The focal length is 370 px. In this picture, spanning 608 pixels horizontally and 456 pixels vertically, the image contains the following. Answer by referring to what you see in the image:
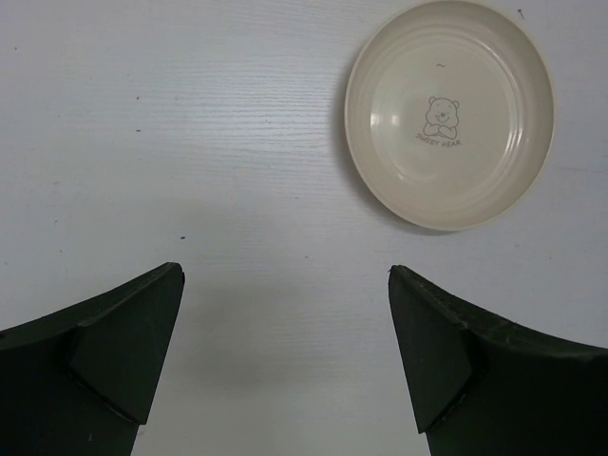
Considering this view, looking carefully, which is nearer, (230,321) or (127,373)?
(127,373)

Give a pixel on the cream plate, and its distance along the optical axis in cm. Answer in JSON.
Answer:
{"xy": [446, 114], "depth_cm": 34.4}

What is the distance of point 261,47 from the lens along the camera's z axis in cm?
31.5

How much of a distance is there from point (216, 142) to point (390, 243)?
0.598 ft

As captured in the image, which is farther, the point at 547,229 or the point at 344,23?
the point at 547,229

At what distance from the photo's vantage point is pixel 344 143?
1.096ft

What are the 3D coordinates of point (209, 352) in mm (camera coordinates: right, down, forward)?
(-78, 109, 334)

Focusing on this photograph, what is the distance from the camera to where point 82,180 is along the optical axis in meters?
0.305

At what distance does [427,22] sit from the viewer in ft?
1.093

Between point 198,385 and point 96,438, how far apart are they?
0.264m

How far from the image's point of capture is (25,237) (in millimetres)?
303

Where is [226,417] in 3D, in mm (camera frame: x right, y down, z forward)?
(-65, 172, 343)

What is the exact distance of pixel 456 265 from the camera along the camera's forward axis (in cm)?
36.1

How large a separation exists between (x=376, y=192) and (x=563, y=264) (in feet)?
0.728

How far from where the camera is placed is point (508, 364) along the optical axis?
6.4 centimetres

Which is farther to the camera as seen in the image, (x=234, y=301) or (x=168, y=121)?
(x=234, y=301)

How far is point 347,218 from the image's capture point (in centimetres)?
34.0

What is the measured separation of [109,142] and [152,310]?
23.4 centimetres
